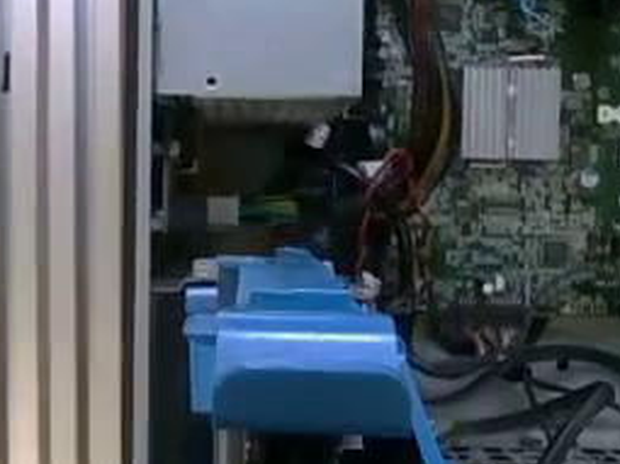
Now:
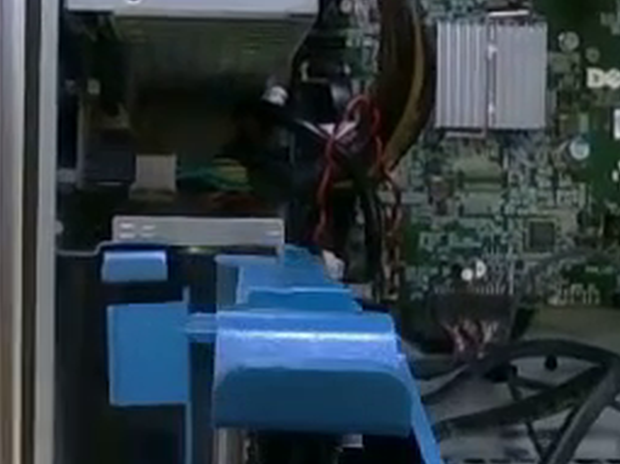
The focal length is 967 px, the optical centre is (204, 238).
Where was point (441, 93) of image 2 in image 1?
[466, 129]
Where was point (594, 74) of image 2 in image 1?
[604, 110]
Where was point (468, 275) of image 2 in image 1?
[488, 288]
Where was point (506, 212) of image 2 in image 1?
[524, 233]
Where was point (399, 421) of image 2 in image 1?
on the gripper
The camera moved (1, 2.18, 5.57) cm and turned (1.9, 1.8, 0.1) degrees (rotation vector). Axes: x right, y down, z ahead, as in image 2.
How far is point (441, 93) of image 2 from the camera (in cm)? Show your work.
In image 1: (466, 129)
Lens distortion: small
Corrected for the turn = (466, 129) rotated by (-1.9, -1.8, -0.1) degrees = (433, 162)
Shift in y = 162 - 93 = 69 px
Pixels from centre = 162 - 238 = -76 px
Depth = (focal length × move down - pixels from centre × move ahead) / shift = (967 × 2.18 - (-76) × 5.57) / 69 = (2108.06 - (-423.32)) / 69 = 2531.38 / 69 = 36.7 cm
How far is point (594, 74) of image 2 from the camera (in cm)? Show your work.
In image 1: (604, 110)
Lens distortion: small
Corrected for the turn = (604, 110) rotated by (-1.9, -1.8, -0.1) degrees = (567, 143)
Shift in y = 143 - 74 = 69 px
Pixels from centre = 143 - 238 = -95 px
Depth = (focal length × move down - pixels from centre × move ahead) / shift = (967 × 2.18 - (-95) × 5.57) / 69 = (2108.06 - (-529.15)) / 69 = 2637.21 / 69 = 38.2 cm
